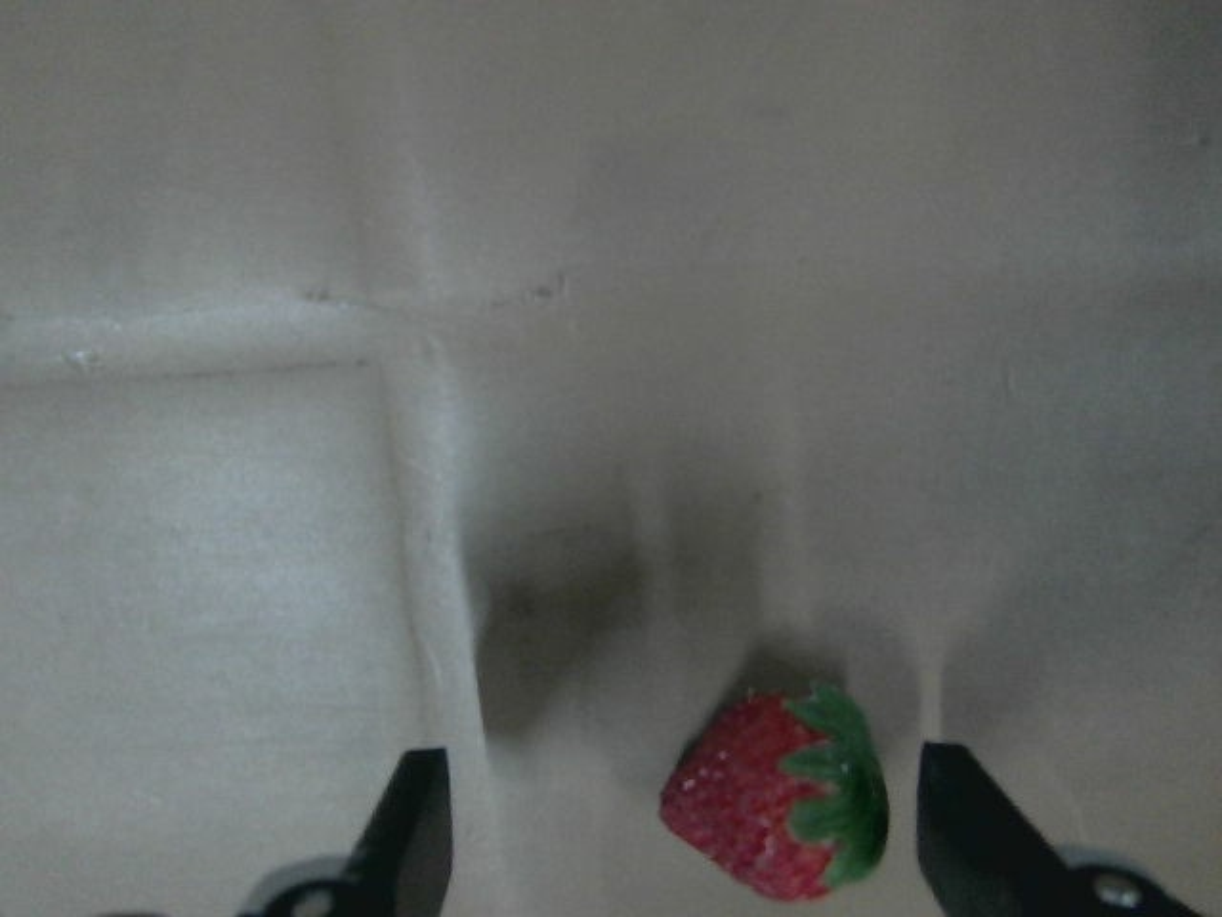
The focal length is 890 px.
I'd like the distance from the camera to the strawberry seen at x=778, y=793. A rough figure will do.
0.13 m

Not the length, the width: how wide is the strawberry seen at x=778, y=793? A rough figure will do.
0.03 m

